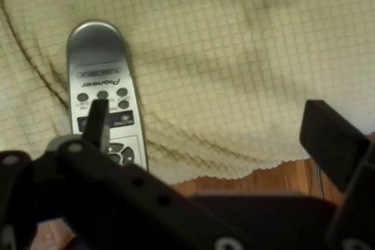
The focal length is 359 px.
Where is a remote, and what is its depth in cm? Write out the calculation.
Pixel: (96, 54)
Edge pixels: (70, 103), (137, 92)
Span in pixels = √((137 - 70)² + (103 - 92)²) = 68 px
Physical span ≈ 4.1 cm
Distance = focal length × physical span / span in pixels = 359 × 4.1 / 68 = 21.6 cm
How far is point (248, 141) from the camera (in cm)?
26.6
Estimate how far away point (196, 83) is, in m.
0.24
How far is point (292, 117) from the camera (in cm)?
26.0
